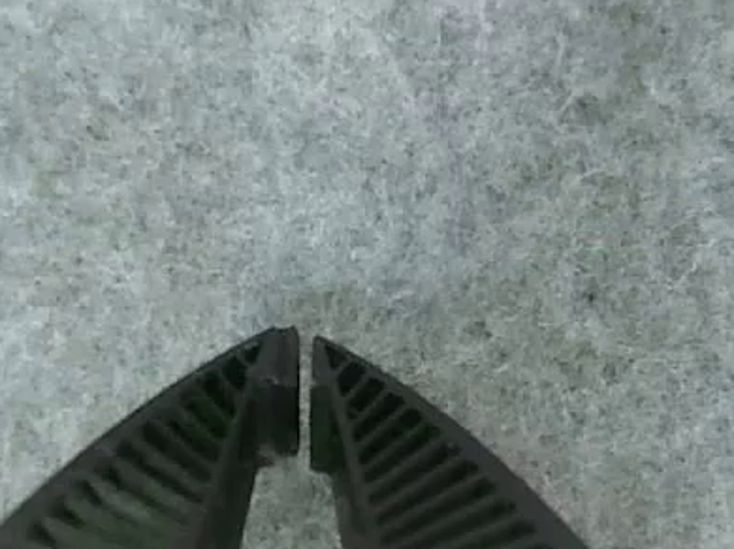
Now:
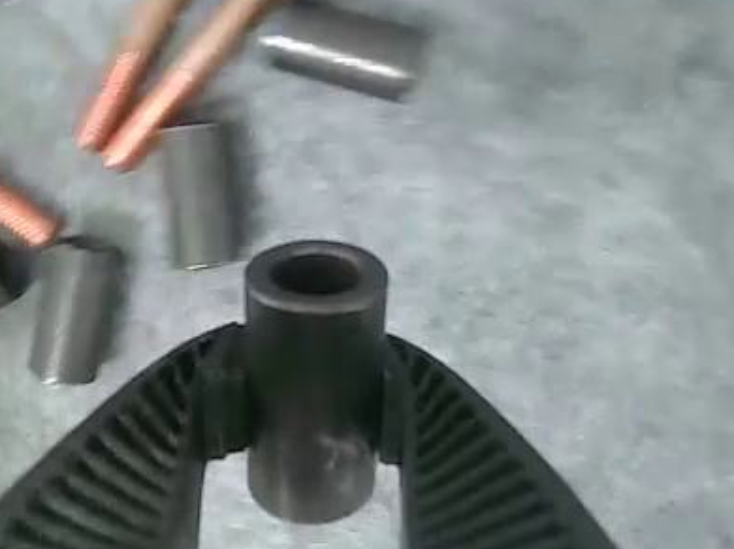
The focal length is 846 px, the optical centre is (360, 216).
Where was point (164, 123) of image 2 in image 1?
out of view
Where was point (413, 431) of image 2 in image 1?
on the gripper
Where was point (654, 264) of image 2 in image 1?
[352, 107]
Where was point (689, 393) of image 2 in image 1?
[373, 305]
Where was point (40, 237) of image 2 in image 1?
out of view
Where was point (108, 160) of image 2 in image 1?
out of view
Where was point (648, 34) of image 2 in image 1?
out of view
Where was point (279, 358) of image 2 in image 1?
moved
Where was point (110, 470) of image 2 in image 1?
on the gripper
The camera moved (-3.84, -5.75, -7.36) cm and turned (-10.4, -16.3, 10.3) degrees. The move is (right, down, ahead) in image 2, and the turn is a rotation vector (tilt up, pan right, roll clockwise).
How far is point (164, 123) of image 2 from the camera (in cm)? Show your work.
Same point in image 1: out of view, so can't triangulate
Estimated depth ≈ 20.7 cm
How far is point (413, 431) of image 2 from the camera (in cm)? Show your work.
Same point in image 1: it moves with the camera, so can't triangulate
Estimated depth ≈ 10.9 cm
